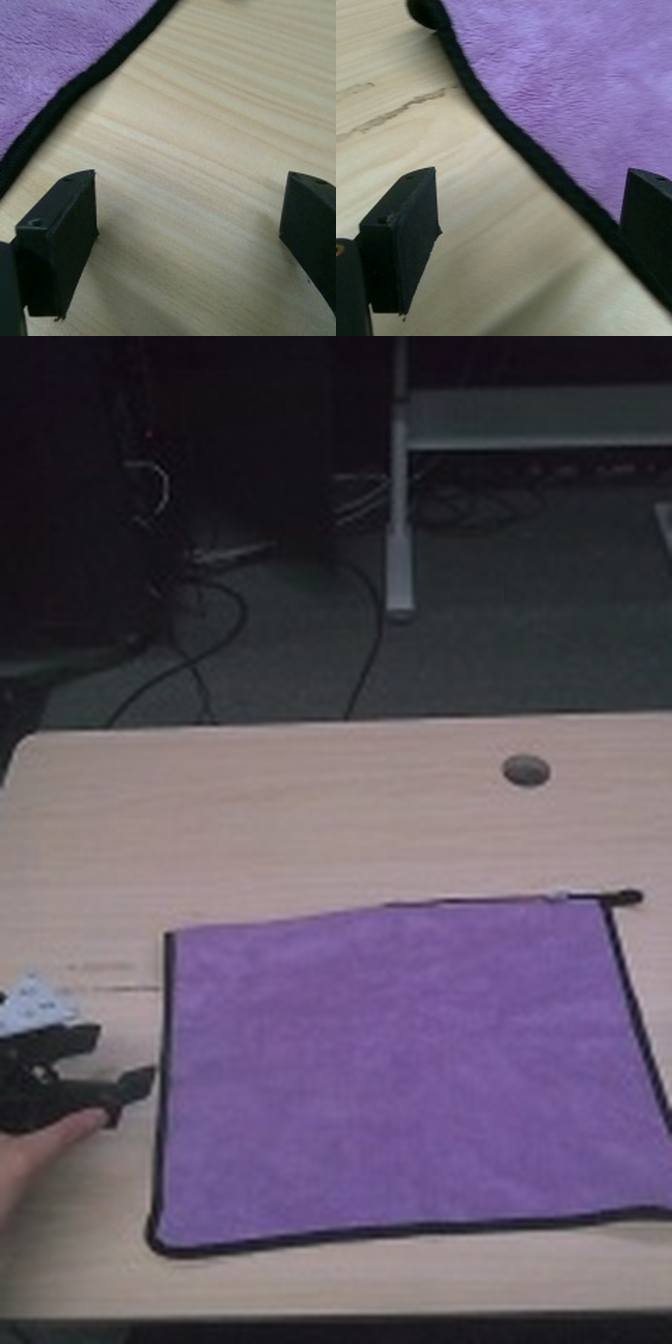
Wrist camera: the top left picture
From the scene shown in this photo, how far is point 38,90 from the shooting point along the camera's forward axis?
139 millimetres

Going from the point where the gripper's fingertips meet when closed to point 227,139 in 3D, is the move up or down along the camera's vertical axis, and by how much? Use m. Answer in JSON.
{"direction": "up", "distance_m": 0.018}

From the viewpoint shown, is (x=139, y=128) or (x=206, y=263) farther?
(x=139, y=128)

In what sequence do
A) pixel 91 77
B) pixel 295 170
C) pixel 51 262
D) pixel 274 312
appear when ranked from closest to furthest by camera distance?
pixel 51 262, pixel 274 312, pixel 295 170, pixel 91 77

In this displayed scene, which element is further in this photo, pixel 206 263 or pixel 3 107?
pixel 3 107

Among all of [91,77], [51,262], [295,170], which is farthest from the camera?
[91,77]

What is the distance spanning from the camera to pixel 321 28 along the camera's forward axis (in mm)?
168

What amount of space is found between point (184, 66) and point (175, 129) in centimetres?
4.0

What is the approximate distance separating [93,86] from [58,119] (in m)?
0.024

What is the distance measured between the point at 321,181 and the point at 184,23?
12.4 cm

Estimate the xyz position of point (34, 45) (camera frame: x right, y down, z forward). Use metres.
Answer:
(-0.070, -0.064, 0.156)

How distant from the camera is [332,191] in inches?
3.05

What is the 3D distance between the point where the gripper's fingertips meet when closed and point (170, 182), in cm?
0.7

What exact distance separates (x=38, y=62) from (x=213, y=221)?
0.115 metres

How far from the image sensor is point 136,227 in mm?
107

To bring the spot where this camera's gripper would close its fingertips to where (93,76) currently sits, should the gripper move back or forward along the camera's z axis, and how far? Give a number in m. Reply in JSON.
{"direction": "forward", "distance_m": 0.032}

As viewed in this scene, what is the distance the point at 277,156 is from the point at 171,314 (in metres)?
0.073

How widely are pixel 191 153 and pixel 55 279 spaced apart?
76 mm

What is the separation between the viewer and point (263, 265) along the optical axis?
0.336ft

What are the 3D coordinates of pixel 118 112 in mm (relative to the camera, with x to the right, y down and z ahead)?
(-22, -24, 134)

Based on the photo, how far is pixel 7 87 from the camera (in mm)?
140

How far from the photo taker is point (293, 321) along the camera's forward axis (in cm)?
9.4

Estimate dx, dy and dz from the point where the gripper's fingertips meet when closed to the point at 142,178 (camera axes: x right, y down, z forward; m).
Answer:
(-0.016, -0.002, 0.005)

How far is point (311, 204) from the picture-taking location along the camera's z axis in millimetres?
77

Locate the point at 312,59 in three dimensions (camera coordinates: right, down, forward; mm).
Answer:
(73, -55, 156)

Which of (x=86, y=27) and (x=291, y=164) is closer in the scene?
(x=291, y=164)

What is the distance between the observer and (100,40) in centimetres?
15.8
